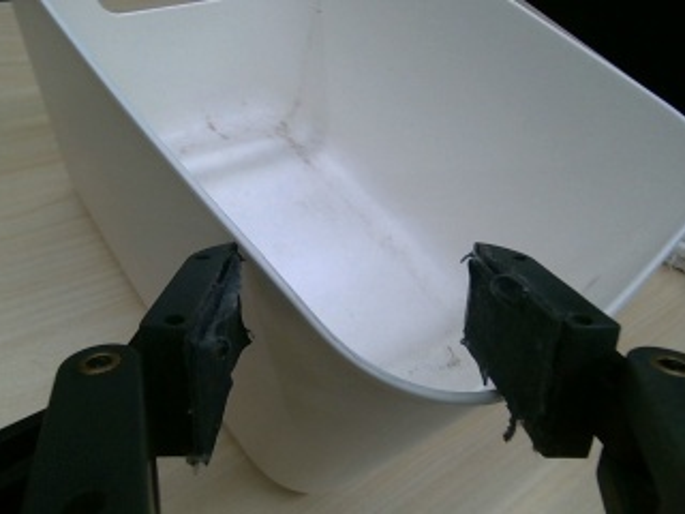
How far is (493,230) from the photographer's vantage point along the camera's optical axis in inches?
10.86

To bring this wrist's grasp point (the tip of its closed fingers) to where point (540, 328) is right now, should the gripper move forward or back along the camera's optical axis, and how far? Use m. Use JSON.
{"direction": "back", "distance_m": 0.034}

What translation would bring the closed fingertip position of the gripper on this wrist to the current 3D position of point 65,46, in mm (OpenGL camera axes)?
(-105, 85, -50)

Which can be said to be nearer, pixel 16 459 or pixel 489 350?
pixel 16 459

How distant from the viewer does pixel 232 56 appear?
29.7 cm

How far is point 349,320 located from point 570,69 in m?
0.169

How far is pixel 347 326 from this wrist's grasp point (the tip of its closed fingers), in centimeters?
15.0

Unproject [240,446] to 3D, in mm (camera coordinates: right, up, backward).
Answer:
(-47, -87, -210)

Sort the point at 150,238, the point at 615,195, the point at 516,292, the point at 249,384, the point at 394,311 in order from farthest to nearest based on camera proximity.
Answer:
the point at 394,311, the point at 615,195, the point at 150,238, the point at 249,384, the point at 516,292

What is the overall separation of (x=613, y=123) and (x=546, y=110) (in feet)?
0.103

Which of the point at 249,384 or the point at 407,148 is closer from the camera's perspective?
the point at 249,384

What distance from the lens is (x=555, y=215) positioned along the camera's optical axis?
252mm

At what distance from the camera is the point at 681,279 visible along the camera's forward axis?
14.49 inches

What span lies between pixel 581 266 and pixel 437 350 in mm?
86

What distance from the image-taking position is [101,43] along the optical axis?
0.250 m

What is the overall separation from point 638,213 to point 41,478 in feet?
0.810

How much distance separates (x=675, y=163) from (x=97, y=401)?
9.54 inches

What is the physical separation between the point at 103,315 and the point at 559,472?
250 millimetres

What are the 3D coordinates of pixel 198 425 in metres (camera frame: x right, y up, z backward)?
(-0.023, -0.027, -0.073)

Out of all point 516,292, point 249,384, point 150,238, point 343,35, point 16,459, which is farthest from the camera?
point 343,35

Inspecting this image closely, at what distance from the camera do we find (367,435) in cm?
12.5

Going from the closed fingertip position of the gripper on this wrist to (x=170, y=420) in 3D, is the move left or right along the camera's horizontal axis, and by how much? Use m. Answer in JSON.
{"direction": "left", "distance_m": 0.031}

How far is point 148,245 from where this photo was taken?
187 millimetres

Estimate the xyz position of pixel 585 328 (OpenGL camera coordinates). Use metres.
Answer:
(0.037, -0.011, -0.073)

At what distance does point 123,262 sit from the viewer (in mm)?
238

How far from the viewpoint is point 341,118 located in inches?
12.68

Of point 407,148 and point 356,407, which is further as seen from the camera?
point 407,148
